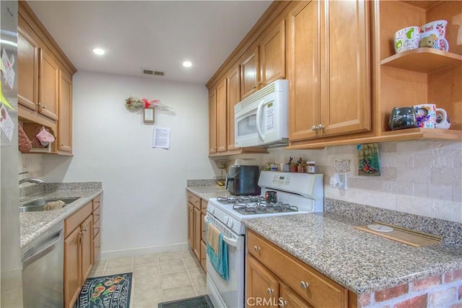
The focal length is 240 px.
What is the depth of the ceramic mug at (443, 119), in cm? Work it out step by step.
Endpoints: (442, 108), (442, 129)
True size ≈ 8.5 cm
Size in the image = 129 − 108 = 21 px
Depth = focal length × true size / size in the image = 240 × 8.5 / 21 = 97.1 cm
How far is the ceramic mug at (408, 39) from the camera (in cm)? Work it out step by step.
Endpoints: (406, 27), (406, 50)
True size ≈ 9.8 cm
Size in the image = 50 − 27 = 23 px
Depth = focal length × true size / size in the image = 240 × 9.8 / 23 = 102.3 cm
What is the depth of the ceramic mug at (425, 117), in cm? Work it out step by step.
Endpoints: (424, 103), (424, 128)
True size ≈ 9.8 cm
Size in the image = 128 − 103 = 25 px
Depth = focal length × true size / size in the image = 240 × 9.8 / 25 = 94.1 cm
